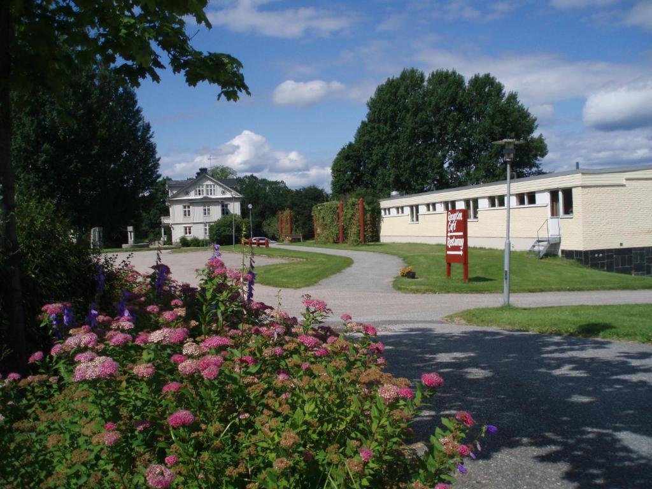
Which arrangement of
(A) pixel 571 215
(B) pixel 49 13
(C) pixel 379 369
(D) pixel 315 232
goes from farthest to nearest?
(D) pixel 315 232
(A) pixel 571 215
(B) pixel 49 13
(C) pixel 379 369

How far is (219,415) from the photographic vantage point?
284 cm

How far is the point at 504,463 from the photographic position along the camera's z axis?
14.4 feet

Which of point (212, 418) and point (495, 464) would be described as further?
point (495, 464)

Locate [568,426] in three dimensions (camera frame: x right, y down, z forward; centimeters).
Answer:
(207, 156, 514)

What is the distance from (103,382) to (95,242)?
406cm

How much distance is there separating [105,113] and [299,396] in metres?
29.1

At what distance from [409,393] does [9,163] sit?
3.72 m

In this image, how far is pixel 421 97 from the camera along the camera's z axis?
198 ft

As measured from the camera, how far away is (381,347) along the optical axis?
3.61m

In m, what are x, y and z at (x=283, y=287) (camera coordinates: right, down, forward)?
(-1.42, 1.44, 20.16)

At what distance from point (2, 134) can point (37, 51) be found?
2.43ft

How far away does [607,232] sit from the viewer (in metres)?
27.4

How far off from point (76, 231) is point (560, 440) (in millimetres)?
5008

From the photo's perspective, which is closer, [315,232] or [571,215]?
[571,215]

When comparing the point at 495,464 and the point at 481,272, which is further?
the point at 481,272

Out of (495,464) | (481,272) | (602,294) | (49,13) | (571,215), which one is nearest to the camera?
(495,464)

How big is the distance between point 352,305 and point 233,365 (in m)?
12.4

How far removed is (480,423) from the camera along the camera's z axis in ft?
17.3

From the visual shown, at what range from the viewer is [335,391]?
293 centimetres

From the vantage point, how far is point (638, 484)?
13.2 feet

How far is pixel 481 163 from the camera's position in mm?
58031

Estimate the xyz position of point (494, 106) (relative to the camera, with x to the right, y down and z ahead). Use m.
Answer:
(16.49, -13.56, 58.97)
